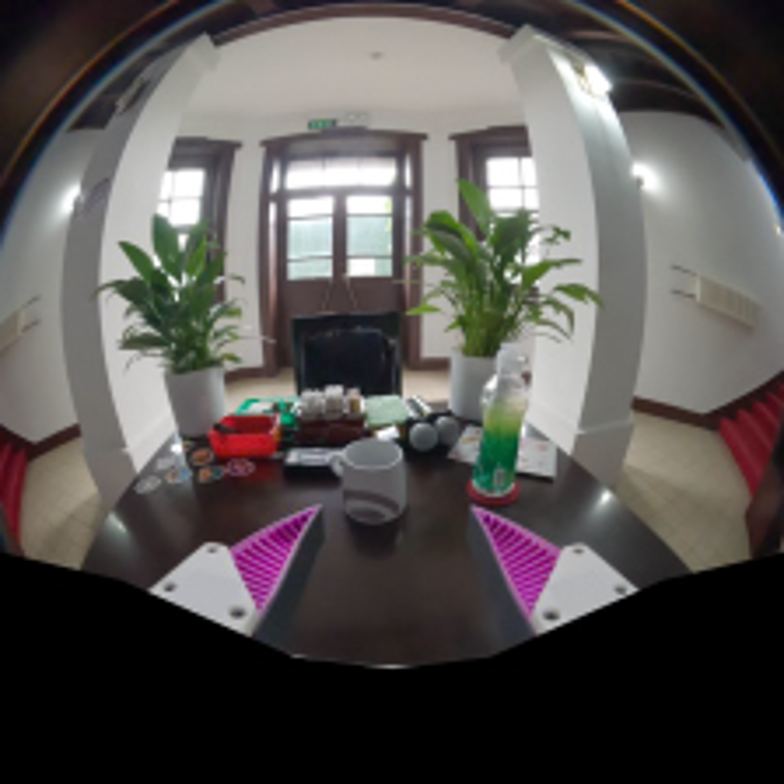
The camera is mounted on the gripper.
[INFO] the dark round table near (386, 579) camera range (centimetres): 30.6
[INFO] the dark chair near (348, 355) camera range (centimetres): 108.0
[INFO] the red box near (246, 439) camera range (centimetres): 53.2
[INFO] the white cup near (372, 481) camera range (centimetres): 37.9
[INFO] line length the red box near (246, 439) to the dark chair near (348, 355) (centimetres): 60.1
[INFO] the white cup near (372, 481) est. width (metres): 0.084
